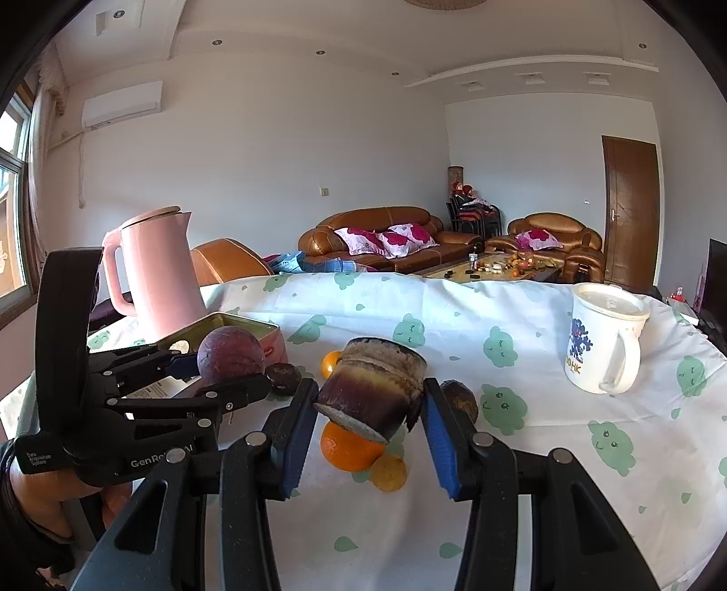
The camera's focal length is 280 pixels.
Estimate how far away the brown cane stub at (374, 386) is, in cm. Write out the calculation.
Real size: about 3.3 cm
Edge pixels: (335, 365), (409, 406)
Size in pixels = sqrt((409 - 335)^2 + (406 - 365)^2) = 85 px
Depth = focal length * real size / size in pixels = 280 * 3.3 / 85 = 10.9 cm
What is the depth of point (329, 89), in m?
2.483
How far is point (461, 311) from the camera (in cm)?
35.9
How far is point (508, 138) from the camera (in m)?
3.217
